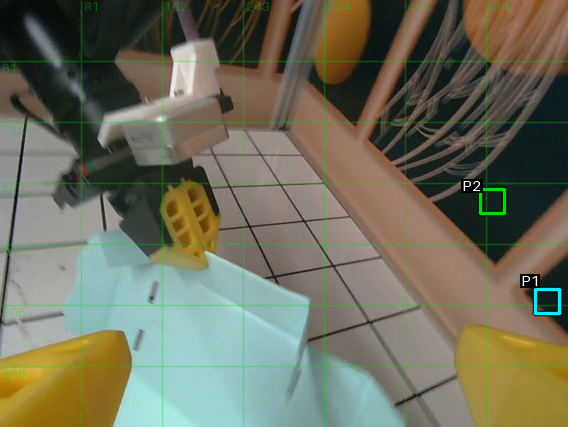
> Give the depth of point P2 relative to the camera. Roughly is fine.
~0.45 metres
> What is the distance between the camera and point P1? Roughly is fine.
~0.40 metres
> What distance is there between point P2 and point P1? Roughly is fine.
~0.13 metres
